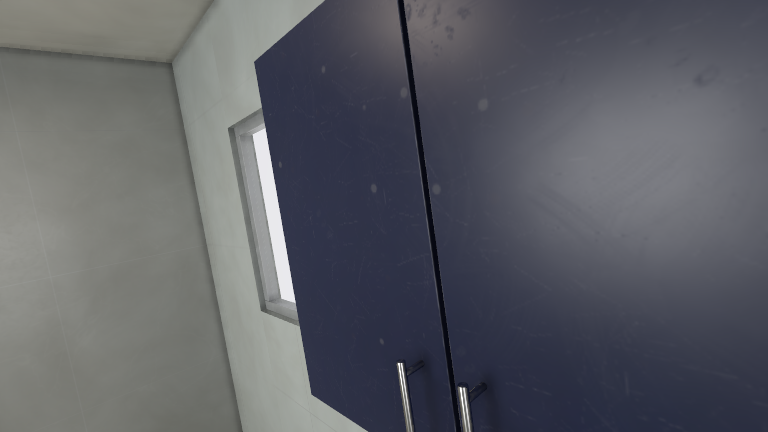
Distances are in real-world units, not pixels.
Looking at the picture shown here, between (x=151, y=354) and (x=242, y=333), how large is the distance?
0.47m

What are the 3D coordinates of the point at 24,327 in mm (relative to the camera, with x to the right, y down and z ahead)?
(-1490, 462, 1517)

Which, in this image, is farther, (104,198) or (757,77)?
(104,198)

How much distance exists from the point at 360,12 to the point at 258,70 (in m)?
0.32

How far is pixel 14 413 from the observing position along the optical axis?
1491 millimetres

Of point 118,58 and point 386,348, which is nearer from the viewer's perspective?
point 386,348

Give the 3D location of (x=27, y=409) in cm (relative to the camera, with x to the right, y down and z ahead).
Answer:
(-147.7, 80.2, 151.6)

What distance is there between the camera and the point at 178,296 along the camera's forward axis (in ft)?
6.22

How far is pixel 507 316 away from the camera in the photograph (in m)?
0.39

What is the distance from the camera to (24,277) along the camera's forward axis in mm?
1521

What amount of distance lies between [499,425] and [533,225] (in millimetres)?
244

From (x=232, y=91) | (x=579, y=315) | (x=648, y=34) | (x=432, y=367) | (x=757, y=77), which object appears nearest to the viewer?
(x=757, y=77)

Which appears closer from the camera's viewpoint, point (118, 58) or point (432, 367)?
point (432, 367)

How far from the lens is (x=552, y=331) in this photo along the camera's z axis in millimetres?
356

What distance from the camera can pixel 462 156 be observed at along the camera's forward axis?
1.308 ft

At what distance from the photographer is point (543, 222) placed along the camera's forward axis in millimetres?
345

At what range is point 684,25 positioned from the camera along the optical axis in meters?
0.25

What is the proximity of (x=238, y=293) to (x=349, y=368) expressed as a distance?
127.1 centimetres

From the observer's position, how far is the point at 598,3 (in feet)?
0.93

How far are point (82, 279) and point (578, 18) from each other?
2.07 metres

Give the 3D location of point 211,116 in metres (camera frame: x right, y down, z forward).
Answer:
(-0.760, -0.439, 1.613)

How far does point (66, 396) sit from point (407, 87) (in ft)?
6.75

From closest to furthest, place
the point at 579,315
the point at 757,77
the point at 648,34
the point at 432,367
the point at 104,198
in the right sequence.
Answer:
the point at 757,77 < the point at 648,34 < the point at 579,315 < the point at 432,367 < the point at 104,198
